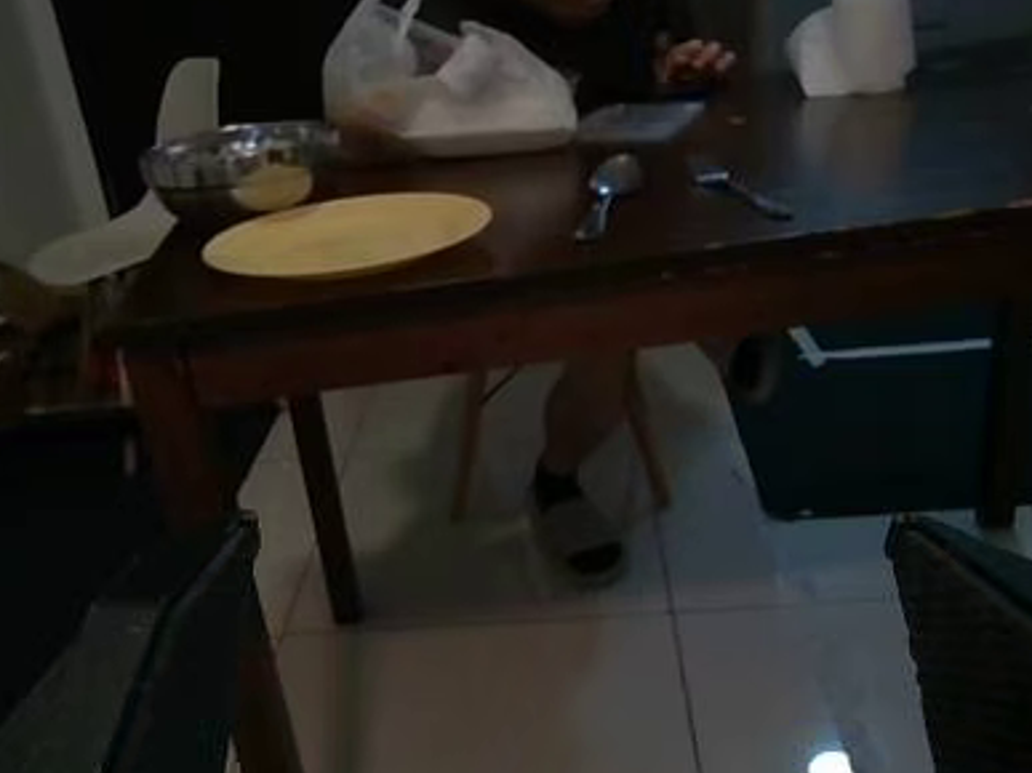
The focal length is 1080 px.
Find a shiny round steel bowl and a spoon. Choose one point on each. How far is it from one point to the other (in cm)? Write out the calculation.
Shiny round steel bowl: at (214, 179), depth ≈ 85.9 cm
Spoon: at (617, 179), depth ≈ 84.1 cm
Offset in the image plane ≈ 31.8 cm
Depth offset = 85.9 - 84.1 = 1.8 cm
Distance = √(offset in the image plane² + depth offset²) = √(31.8² + 1.8²) = 31.9 cm
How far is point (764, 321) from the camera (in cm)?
69.4
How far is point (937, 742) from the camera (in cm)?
10.1
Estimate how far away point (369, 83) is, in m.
1.041
